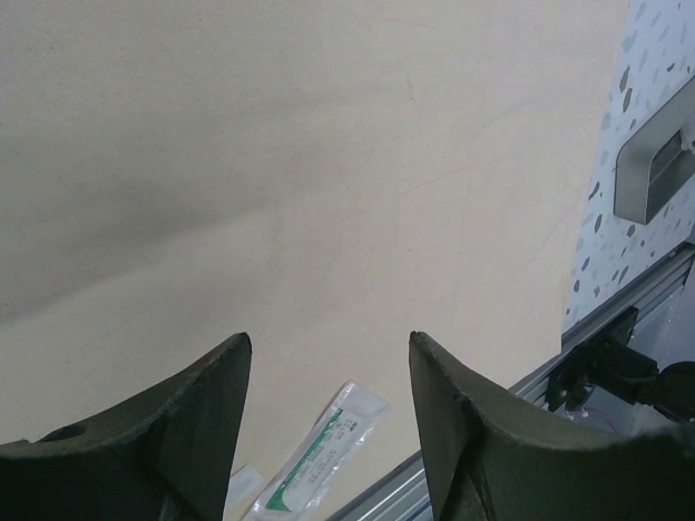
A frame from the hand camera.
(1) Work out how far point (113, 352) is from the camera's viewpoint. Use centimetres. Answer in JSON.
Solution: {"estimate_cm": 18.4}
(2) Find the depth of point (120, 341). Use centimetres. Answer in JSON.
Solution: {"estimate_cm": 18.4}
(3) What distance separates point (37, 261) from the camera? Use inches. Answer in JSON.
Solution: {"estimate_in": 6.1}
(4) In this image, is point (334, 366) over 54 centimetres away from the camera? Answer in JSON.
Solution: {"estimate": false}
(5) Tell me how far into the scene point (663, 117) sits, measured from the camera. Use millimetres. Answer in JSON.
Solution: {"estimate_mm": 407}
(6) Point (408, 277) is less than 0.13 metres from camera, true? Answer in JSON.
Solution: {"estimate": false}
